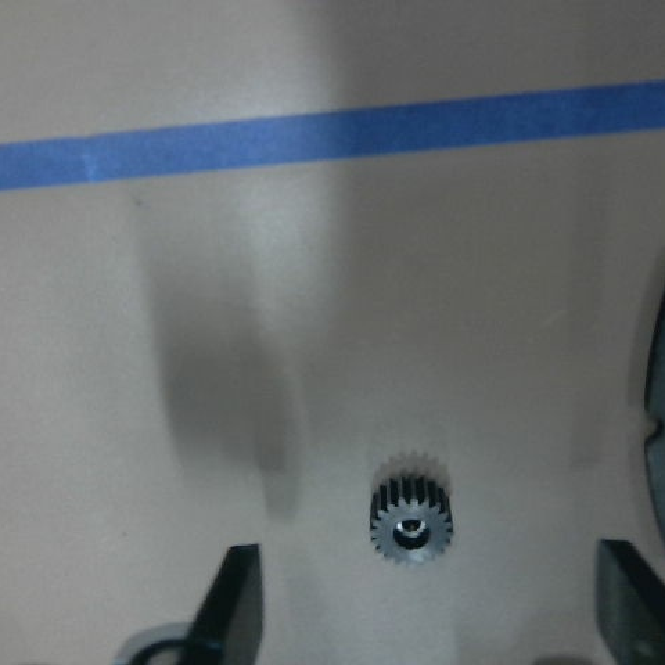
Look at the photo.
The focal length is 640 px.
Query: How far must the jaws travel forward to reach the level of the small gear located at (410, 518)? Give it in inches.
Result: About 0.2 in, forward only.
